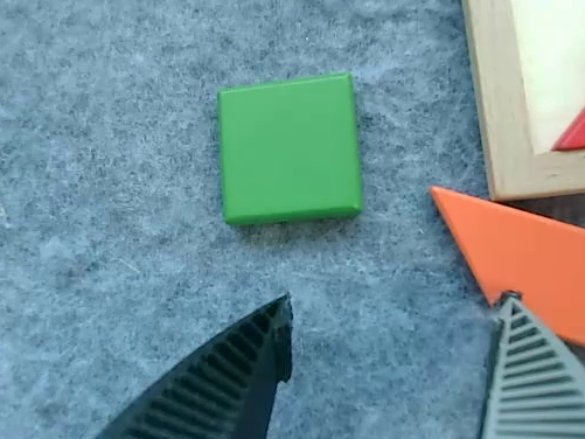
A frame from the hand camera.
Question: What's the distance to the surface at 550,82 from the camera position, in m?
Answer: 0.125m

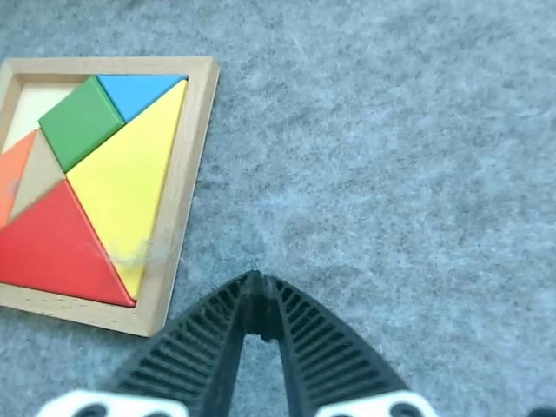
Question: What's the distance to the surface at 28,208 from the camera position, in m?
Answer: 0.174m

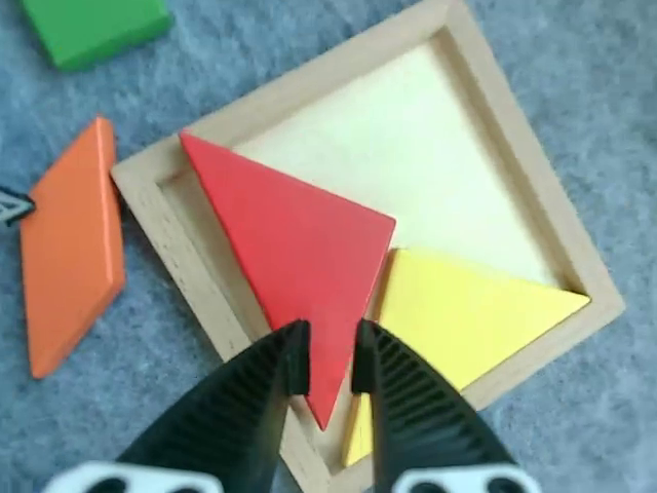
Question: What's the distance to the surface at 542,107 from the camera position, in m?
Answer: 0.166m

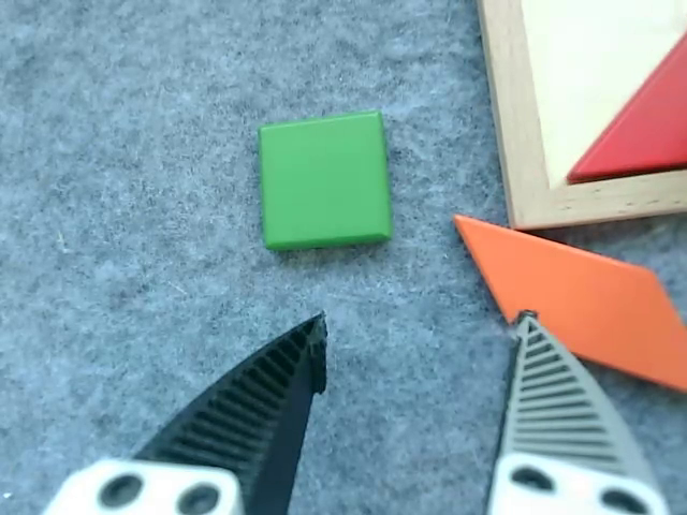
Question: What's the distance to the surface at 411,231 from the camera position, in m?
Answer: 0.134m

